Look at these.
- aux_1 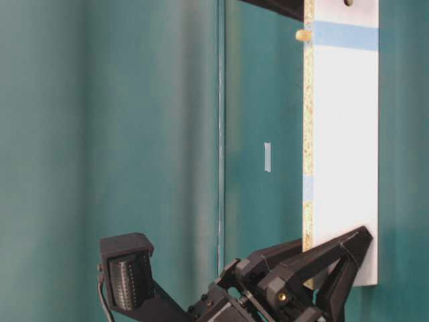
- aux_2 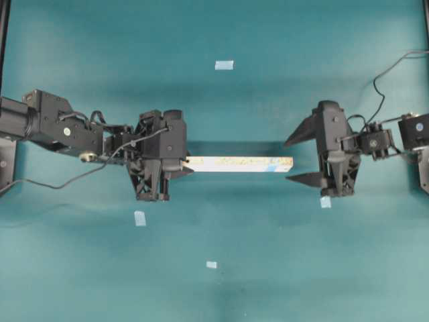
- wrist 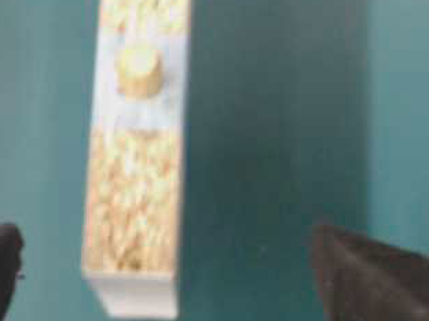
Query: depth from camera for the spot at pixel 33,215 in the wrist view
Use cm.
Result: 19.4 centimetres
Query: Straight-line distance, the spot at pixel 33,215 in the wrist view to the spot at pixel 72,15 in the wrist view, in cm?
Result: 5.1 centimetres
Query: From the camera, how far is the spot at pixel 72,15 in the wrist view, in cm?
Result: 21.3 centimetres
